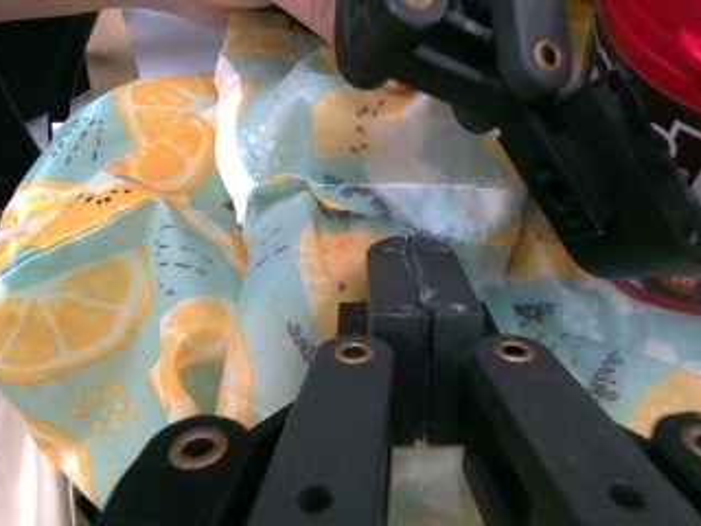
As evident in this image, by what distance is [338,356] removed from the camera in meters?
0.069

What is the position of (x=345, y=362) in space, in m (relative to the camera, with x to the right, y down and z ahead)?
(-0.001, 0.014, 0.068)

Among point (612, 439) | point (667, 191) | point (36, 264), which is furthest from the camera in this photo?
point (36, 264)

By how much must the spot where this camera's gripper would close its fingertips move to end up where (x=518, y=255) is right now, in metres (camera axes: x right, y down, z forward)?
(0.028, -0.008, 0.008)

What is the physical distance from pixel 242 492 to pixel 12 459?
169mm

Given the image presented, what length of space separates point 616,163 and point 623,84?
0.013m

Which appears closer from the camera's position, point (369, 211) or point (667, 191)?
point (667, 191)

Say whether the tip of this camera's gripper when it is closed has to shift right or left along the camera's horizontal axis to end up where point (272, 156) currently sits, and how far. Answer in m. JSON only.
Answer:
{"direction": "left", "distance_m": 0.035}

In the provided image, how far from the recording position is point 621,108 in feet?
0.244

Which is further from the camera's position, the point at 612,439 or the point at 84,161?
the point at 84,161

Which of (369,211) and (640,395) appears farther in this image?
(369,211)

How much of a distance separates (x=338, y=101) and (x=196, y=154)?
0.147ft

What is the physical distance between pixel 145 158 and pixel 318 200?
5.0 cm

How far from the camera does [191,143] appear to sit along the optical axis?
0.137 m

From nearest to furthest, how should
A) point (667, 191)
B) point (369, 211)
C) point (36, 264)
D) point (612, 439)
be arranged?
point (612, 439) < point (667, 191) < point (36, 264) < point (369, 211)

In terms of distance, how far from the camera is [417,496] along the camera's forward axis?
0.267 feet

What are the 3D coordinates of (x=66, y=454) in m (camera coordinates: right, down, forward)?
(-0.060, 0.041, 0.105)

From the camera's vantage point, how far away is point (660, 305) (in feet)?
0.347

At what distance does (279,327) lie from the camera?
0.100 metres

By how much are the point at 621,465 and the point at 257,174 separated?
4.05 inches

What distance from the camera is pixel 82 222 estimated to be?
10.0 centimetres

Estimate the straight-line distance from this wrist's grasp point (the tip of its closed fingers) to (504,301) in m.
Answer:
0.024

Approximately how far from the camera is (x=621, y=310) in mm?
108

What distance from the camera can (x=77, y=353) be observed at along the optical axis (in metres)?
0.100

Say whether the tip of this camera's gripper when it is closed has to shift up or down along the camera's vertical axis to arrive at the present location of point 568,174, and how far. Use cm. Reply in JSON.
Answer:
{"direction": "up", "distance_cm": 2.2}

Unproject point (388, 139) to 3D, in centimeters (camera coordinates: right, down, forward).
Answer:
(1.0, -3.1, 11.8)

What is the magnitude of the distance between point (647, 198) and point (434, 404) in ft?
0.160
